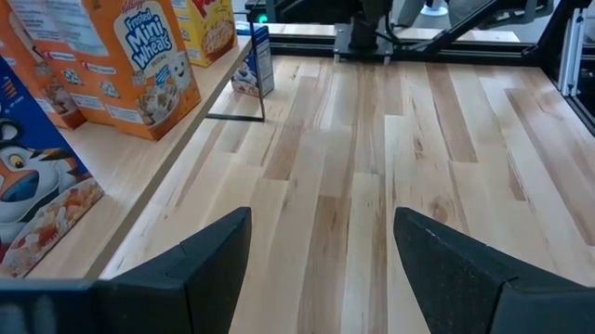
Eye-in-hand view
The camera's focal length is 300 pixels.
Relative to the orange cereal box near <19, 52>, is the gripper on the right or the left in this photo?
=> right
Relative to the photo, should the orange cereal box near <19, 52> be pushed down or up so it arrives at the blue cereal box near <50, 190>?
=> down
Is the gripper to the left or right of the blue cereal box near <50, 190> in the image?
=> right
